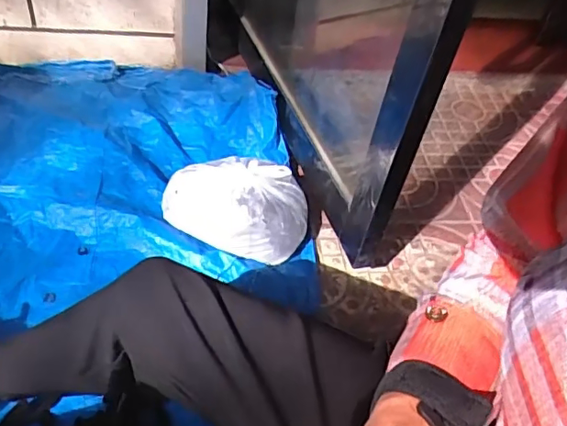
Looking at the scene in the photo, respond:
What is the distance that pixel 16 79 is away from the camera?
1.187 m

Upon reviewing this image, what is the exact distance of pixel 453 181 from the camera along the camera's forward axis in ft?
4.234

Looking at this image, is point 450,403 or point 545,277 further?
point 450,403

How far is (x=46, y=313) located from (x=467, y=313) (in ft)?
2.405

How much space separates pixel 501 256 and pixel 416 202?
90.6 centimetres

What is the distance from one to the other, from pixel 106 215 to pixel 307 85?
0.666 meters

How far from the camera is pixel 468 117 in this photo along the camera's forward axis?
1485mm

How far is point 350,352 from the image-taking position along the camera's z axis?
1.680 feet

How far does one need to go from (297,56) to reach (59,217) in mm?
846

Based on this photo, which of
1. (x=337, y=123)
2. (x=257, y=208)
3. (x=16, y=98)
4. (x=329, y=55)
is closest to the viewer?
(x=257, y=208)

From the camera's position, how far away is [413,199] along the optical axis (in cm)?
124.2

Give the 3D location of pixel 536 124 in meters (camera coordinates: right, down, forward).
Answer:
(0.684, -0.242, 1.513)

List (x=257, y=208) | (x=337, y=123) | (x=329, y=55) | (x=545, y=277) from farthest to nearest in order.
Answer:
(x=329, y=55) → (x=337, y=123) → (x=257, y=208) → (x=545, y=277)

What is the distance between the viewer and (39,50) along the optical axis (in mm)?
1251

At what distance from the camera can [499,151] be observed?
1378mm

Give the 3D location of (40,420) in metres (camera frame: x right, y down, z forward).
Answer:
(-0.348, 0.298, 0.741)

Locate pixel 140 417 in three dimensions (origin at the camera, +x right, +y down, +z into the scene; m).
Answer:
(-0.198, 0.282, 0.727)

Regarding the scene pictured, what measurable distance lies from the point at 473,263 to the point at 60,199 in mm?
849

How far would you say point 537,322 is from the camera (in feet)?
0.740

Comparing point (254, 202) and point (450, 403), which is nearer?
point (450, 403)

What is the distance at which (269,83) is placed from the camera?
3.794 feet

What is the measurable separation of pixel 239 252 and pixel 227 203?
9.4 cm

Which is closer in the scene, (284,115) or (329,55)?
(284,115)
